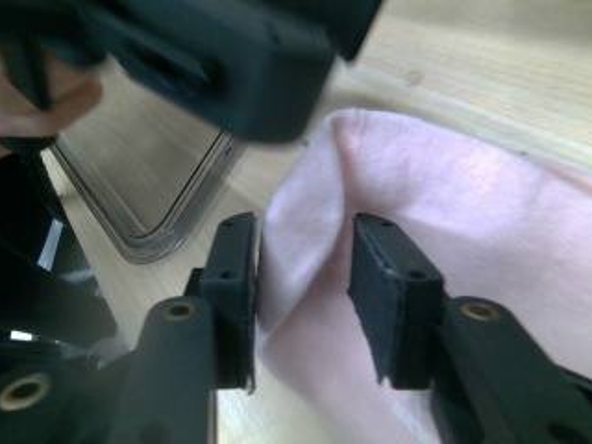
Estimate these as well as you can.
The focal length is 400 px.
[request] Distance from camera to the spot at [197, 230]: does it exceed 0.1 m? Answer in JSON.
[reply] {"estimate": true}
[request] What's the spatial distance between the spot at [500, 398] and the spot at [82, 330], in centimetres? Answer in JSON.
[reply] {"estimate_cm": 46.8}
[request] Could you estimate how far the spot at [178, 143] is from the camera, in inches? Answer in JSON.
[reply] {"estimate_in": 7.7}
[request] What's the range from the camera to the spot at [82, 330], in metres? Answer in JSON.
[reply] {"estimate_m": 0.427}
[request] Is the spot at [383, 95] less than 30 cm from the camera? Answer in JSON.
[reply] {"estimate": true}
